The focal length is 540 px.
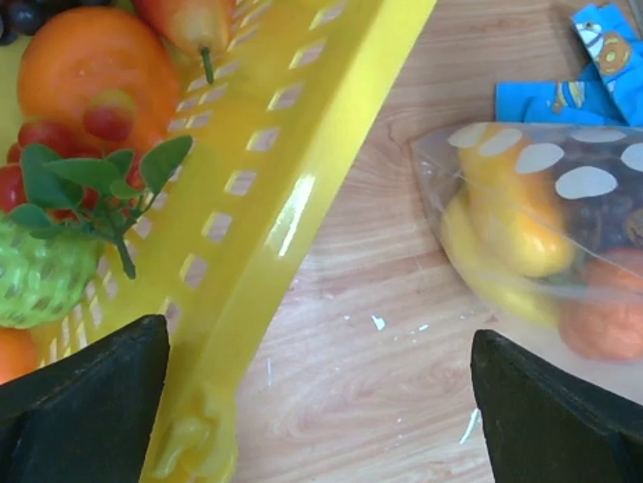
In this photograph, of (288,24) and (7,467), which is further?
(288,24)

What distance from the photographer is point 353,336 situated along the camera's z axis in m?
0.415

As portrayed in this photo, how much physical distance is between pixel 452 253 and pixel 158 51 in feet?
0.802

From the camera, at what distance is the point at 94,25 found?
0.278m

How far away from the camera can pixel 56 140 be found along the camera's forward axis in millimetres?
256

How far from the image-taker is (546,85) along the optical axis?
0.459 metres

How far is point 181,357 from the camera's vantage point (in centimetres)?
14.6

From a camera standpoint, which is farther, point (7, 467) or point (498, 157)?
point (498, 157)

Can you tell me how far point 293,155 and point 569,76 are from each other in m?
0.411

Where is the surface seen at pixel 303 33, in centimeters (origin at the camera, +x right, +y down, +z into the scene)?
(-0.6, -7.1, 18.7)

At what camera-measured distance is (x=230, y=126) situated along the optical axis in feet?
0.680

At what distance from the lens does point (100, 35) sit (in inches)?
10.96

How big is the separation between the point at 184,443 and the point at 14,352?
7.73 inches

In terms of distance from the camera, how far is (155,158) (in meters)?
0.236

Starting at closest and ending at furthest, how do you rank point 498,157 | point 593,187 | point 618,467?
point 618,467 < point 593,187 < point 498,157

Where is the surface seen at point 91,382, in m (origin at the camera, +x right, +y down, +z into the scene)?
(-0.042, 0.026, 0.098)

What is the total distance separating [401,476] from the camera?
0.446 meters

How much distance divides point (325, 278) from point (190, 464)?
0.892 ft

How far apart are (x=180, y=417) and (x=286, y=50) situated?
0.427 ft

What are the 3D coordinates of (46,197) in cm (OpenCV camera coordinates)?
(-11.5, -1.8, 22.4)

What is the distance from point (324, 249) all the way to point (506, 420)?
28.8cm

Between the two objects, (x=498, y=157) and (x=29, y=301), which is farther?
(x=498, y=157)

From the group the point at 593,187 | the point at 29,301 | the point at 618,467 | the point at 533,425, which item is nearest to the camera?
the point at 618,467
